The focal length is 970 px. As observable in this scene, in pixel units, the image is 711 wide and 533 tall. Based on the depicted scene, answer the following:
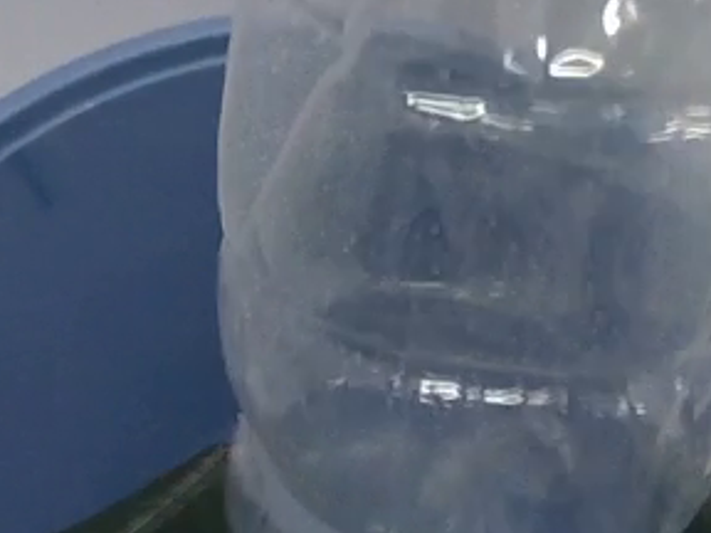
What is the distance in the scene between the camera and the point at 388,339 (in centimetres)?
13.2

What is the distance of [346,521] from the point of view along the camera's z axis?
0.410 feet

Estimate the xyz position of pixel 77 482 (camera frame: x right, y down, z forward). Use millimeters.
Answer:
(-90, 71, 326)

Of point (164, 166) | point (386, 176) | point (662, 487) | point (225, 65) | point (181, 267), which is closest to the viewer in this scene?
point (662, 487)

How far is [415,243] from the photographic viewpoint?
5.56 inches

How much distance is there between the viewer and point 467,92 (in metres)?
0.154

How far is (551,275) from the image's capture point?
138mm

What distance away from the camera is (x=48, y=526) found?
1.031 ft

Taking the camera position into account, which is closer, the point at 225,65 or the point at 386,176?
the point at 386,176

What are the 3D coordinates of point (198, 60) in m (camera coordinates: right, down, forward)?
(-0.039, -0.053, 0.264)

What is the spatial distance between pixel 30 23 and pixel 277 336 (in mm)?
328

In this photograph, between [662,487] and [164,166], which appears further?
[164,166]

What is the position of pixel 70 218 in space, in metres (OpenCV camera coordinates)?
(-0.076, -0.012, 0.276)

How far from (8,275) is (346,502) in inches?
6.79

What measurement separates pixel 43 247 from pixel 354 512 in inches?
6.90

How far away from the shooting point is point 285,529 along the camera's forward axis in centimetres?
12.9

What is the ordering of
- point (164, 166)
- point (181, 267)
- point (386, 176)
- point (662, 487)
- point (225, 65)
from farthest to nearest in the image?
point (181, 267)
point (164, 166)
point (225, 65)
point (386, 176)
point (662, 487)

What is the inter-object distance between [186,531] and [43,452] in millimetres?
214

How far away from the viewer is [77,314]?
30.0cm

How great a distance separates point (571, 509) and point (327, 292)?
0.045m

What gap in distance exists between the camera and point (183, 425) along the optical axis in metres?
0.359
